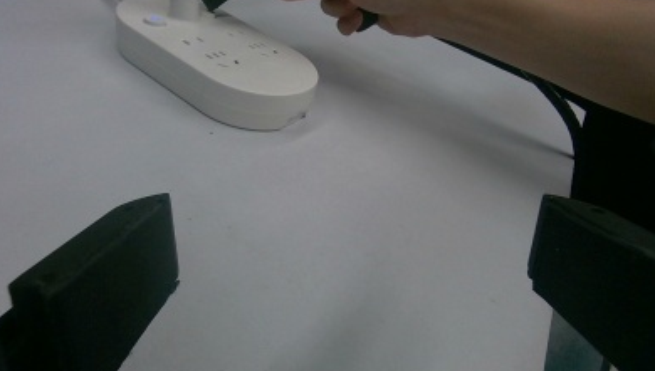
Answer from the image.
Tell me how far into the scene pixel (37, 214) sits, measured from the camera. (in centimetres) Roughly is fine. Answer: I'd estimate 16 cm.
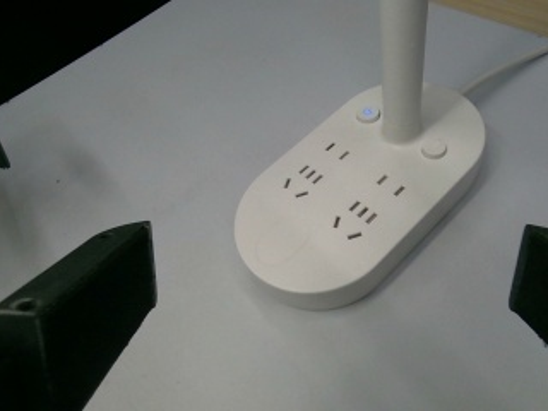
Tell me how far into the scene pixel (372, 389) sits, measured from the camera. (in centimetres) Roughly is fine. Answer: I'd estimate 19 cm.
